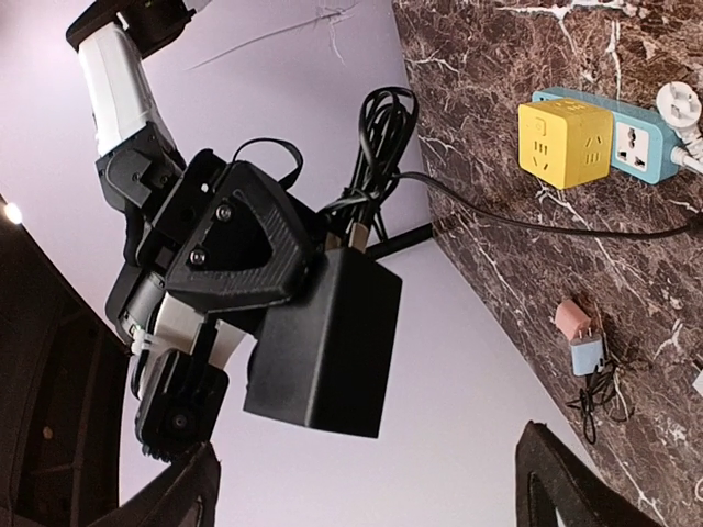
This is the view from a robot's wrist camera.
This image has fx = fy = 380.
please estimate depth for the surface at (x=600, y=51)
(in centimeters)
The distance between the lens and the surface at (x=600, y=51) is 23.6 cm.

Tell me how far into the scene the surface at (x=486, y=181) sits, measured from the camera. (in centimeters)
The surface at (x=486, y=181) is at a depth of 56.2 cm.

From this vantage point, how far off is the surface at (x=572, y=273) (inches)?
From the viewpoint of this photo, the surface at (x=572, y=273) is 16.5 in away.

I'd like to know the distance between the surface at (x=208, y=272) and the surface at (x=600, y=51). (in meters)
The 3D distance between the surface at (x=208, y=272) and the surface at (x=600, y=51) comes to 0.347 m.

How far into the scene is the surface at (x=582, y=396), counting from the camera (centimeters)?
The z-distance from the camera to the surface at (x=582, y=396) is 45.2 cm.

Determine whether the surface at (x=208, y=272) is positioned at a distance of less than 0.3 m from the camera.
yes

